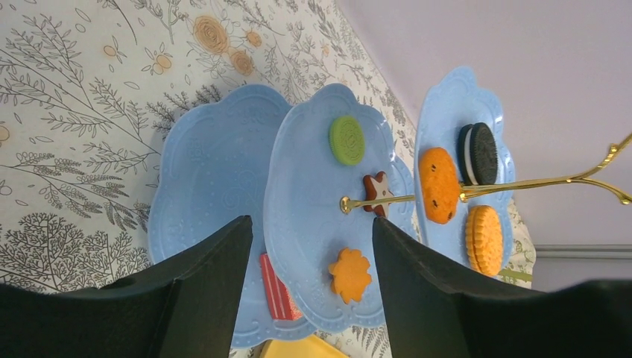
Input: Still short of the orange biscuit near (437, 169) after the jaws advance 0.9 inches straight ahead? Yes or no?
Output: yes
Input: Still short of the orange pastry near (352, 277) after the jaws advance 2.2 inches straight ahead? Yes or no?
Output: no
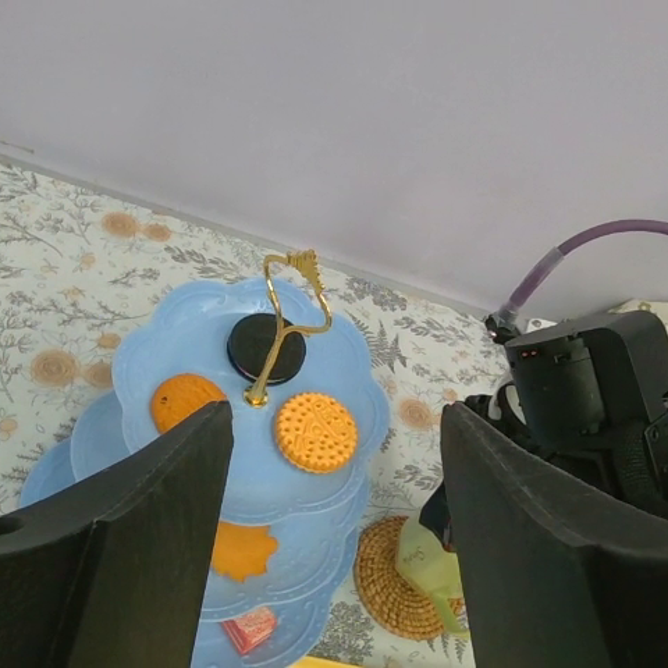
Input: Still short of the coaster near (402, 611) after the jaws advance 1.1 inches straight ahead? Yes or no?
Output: yes
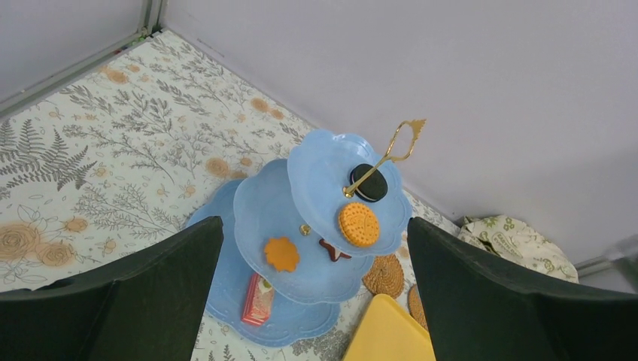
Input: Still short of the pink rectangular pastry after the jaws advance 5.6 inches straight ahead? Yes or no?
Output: no
